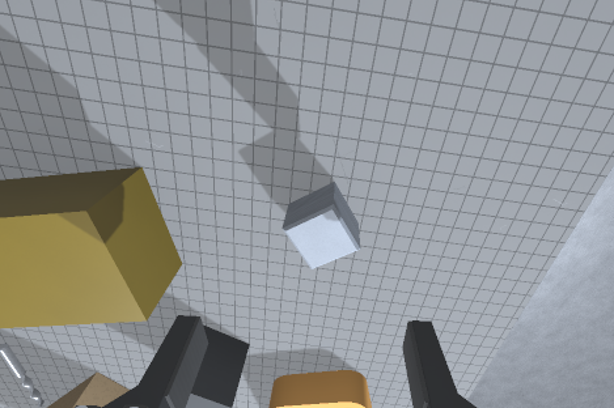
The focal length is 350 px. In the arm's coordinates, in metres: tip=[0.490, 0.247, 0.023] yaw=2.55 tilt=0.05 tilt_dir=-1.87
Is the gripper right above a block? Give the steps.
Block: pixel (79, 250)
Going straight down, the gripper lands at: (314, 242)
Offset right in the image ≈ -0.092 m
Offset up in the image ≈ 0.022 m, ignoring height (the point only appears below the landing spot because of the viewpoint)
Image right, in the arm's axes = (cos(yaw), sin(yaw)) = (cos(2.55), sin(2.55)) = (-0.830, 0.558)
Image up, in the arm's axes = (-sin(yaw), cos(yaw)) = (-0.558, -0.830)
Move = offset right × image right + offset up × image up = -0.092 × (-0.830, 0.558) + 0.022 × (-0.558, -0.830) = (0.064, -0.070) m
New position = tip + move = (0.490, 0.247) + (0.064, -0.070) = (0.554, 0.177) m
Length of the move = √(0.064² + (-0.070)²) = 0.095 m
Lined up (within 0.02 m)? 0.095 ≥ 0.02, so no
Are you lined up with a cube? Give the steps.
Cube: pixel (322, 226)
Going straight down, the gripper lands at: (314, 242)
Offset right in the image ≈ 0.005 m
Offset up in the image ≈ 0.026 m
Image right, in the arm's axes = (cos(yaw), sin(yaw)) = (cos(2.55), sin(2.55)) = (-0.830, 0.558)
Image up, in the arm's axes = (-sin(yaw), cos(yaw)) = (-0.558, -0.830)
Move = offset right × image right + offset up × image up = 0.005 × (-0.830, 0.558) + 0.026 × (-0.558, -0.830) = (-0.019, -0.019) m
New position = tip + move = (0.490, 0.247) + (-0.019, -0.019) = (0.471, 0.228) m
Length of the move = √((-0.019)² + (-0.019)²) = 0.027 m
Lined up (within 0.02 m)? 0.027 ≥ 0.02, so no
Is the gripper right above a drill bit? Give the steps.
Drill bit: pixel (18, 372)
Going straight down, the gripper lands at: (314, 242)
Offset right in the image ≈ -0.217 m
Offset up in the image ≈ -0.118 m
Image right, in the arm's axes = (cos(yaw), sin(yaw)) = (cos(2.55), sin(2.55)) = (-0.830, 0.558)
Image up, in the arm's axes = (-sin(yaw), cos(yaw)) = (-0.558, -0.830)
Move = offset right × image right + offset up × image up = -0.217 × (-0.830, 0.558) + (-0.118) × (-0.558, -0.830) = (0.246, -0.023) m
New position = tip + move = (0.490, 0.247) + (0.246, -0.023) = (0.736, 0.224) m
Length of the move = √(0.246² + (-0.023)²) = 0.247 m
Lined up (within 0.02 m)? 0.247 ≥ 0.02, so no
